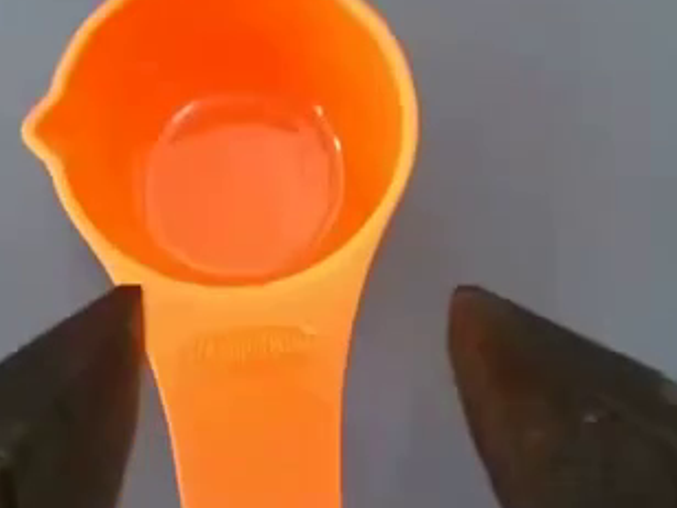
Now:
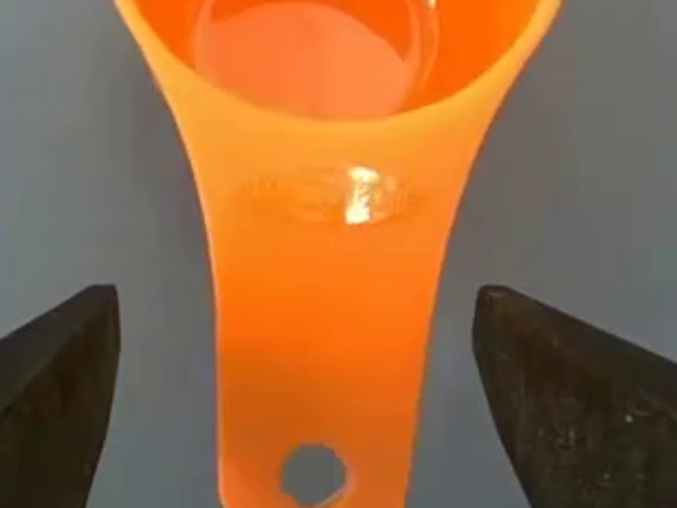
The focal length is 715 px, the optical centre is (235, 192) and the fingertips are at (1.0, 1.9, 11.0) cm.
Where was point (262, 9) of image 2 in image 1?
[195, 179]
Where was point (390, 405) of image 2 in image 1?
[318, 503]
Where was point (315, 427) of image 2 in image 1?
out of view
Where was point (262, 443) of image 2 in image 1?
out of view
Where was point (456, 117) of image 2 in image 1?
[342, 269]
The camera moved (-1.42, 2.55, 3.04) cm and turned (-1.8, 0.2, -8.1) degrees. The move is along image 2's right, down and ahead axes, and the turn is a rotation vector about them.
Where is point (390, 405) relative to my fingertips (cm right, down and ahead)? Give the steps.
Same point in image 1: (318, 503)
Lens distortion: small
Without the rotation = (318, 503) rotated by (1.8, -0.2, 8.1) degrees = (272, 485)
Shift in x = 272 − 390 = -118 px
Pixels from centre = 272 − 235 = 37 px
Depth = (focal length × move right − pixels from centre × move ahead) / shift = (715 × (-1.42) − 37 × 3.04) / (-118) = (-1015.3 − 112.48) / (-118) = -1127.78 / (-118) = 9.6 cm
Right of the camera = (x − centre x) × depth / focal length = (390 − 235) × 9.6 / 715 = 2.1 cm
Down from the camera = (y − centre y) × depth / focal length = (405 − 192) × 9.6 / 715 = 2.9 cm
Offset = (right, down, depth) − fingertips = (2.1, 2.9, 9.6) − (1.0, 1.9, 11.0) = (1.1, 1.0, -1.4) cm
Between the fingers? yes
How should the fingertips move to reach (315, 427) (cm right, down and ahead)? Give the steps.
Same point in image 1: out of view, so can't triangulate
Estimated depth ≈ 10.2 cm
Right of the camera = (x − centre x) × depth / focal length = (315 − 235) × 10.2 / 715 = 1.1 cm
Down from the camera = (y − centre y) × depth / focal length = (427 − 192) × 10.2 / 715 = 3.4 cm
Offset = (right, down, depth) − fingertips = (1.1, 3.4, 10.2) − (1.0, 1.9, 11.0) = (0.1, 1.5, -0.8) cm
Between the fingers? maybe
